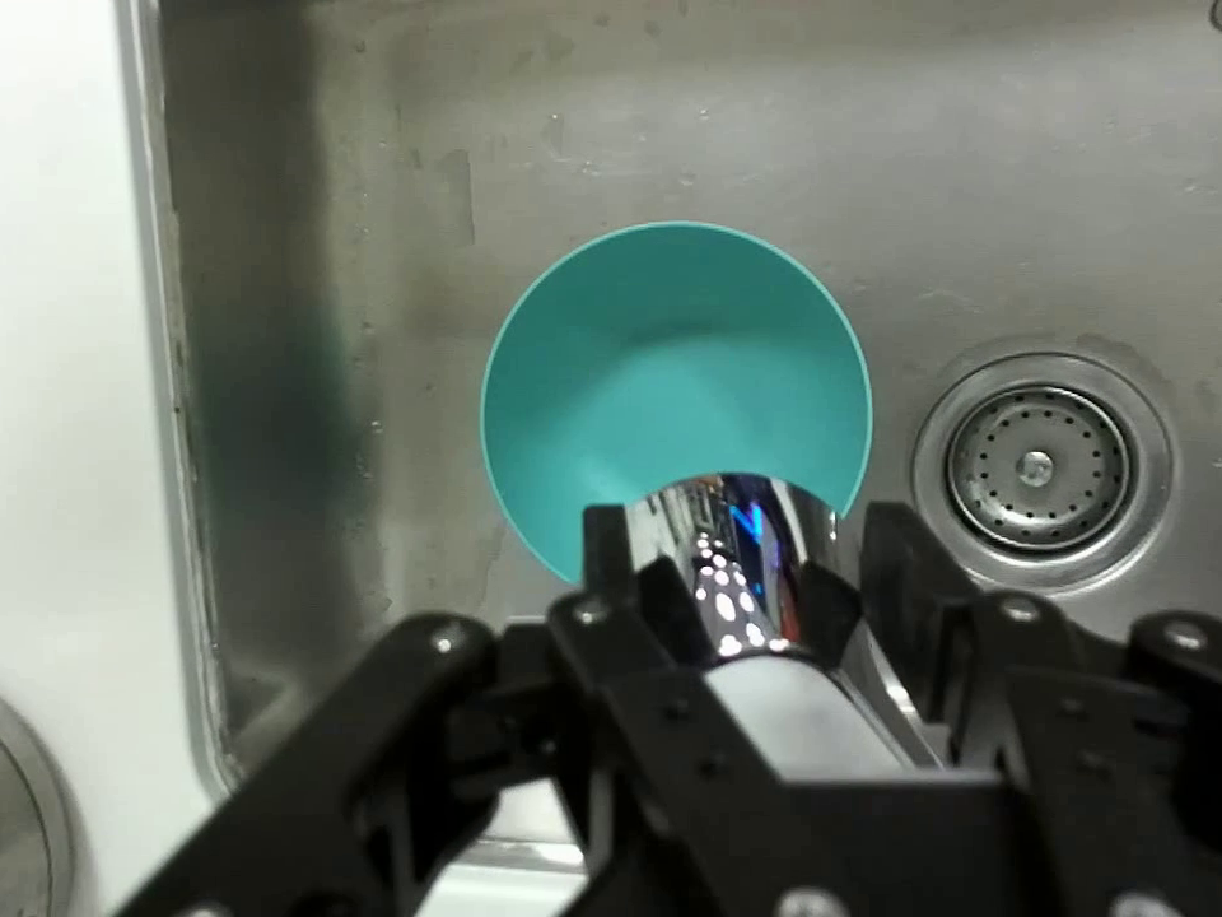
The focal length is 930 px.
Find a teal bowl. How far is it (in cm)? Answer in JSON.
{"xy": [676, 364], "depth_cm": 45.8}
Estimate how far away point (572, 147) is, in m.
0.461
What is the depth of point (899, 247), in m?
0.441
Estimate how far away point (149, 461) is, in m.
0.376
